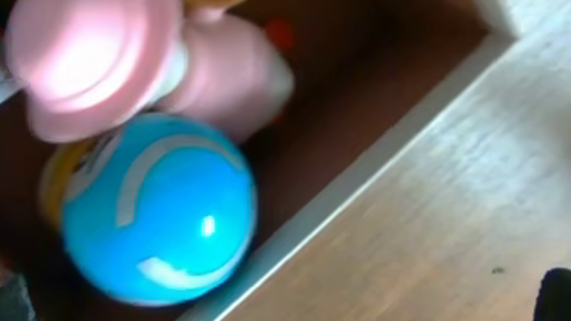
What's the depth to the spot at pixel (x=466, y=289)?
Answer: 332 mm
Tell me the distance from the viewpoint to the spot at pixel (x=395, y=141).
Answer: 175 mm
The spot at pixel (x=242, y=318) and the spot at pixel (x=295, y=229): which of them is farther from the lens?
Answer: The spot at pixel (x=242, y=318)
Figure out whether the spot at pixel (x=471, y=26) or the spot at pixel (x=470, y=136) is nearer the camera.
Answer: The spot at pixel (x=471, y=26)
